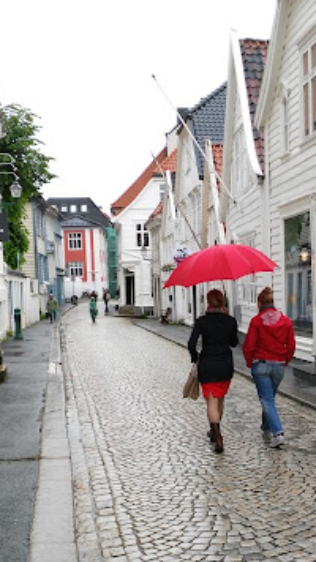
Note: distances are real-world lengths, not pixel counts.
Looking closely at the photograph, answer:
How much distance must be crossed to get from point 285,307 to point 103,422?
7519 millimetres

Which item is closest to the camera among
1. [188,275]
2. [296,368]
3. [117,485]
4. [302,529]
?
[302,529]

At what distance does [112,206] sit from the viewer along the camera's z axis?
213 ft

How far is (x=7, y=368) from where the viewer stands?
55.0ft

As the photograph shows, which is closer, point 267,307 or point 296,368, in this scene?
point 267,307

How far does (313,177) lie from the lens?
14688mm

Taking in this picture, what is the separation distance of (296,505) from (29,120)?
29304mm

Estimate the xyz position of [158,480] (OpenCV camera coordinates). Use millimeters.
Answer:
(6, 1955, 7167)

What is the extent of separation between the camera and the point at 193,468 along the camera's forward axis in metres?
7.54

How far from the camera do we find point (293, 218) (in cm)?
1636

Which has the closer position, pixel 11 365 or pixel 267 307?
pixel 267 307

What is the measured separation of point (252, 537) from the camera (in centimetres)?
532

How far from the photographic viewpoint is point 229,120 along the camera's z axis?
23.0 m

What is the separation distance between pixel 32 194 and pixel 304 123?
22.2m

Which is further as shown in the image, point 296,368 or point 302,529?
point 296,368

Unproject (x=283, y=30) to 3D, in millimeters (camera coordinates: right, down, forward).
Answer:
(2655, -5244, 16169)

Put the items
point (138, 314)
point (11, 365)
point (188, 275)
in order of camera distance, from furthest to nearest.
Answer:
1. point (138, 314)
2. point (11, 365)
3. point (188, 275)

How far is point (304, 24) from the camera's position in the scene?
1504cm

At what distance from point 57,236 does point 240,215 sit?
166ft

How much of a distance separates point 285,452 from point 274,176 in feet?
34.3

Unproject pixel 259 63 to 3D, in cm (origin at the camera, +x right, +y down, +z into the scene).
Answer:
(288, -607, 2153)

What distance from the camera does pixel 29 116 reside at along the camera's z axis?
33.3 meters

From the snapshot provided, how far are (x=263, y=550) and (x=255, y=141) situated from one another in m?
16.0
